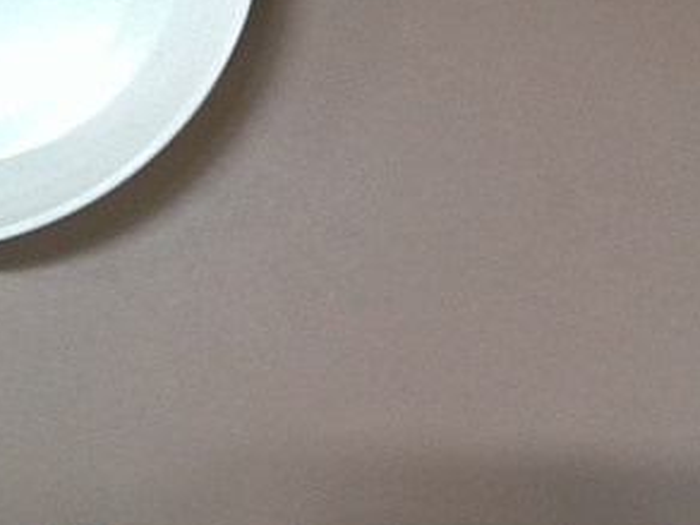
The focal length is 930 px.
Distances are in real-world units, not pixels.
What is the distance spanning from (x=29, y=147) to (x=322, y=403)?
4.78 inches

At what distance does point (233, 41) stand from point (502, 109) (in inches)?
3.52

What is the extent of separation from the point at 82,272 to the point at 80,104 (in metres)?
0.05

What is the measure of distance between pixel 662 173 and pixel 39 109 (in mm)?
202

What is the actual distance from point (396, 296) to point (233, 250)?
0.05 meters

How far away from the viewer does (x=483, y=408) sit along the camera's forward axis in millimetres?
297

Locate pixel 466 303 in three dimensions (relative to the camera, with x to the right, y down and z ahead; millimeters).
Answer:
(38, 13, 299)

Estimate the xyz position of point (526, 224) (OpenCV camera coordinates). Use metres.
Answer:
(0.058, -0.013, 0.301)

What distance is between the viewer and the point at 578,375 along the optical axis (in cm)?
29.7

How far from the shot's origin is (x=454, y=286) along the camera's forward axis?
300mm

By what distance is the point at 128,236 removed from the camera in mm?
303

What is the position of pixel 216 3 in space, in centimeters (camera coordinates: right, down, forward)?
(-4.1, -8.0, 29.0)

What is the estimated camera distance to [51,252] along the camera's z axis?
0.30m

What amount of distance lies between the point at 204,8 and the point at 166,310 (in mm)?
96

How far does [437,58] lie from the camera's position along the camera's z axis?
30.5 cm

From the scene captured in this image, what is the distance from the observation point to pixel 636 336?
297 millimetres

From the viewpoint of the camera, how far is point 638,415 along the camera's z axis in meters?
0.30

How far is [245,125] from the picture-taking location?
0.30 m
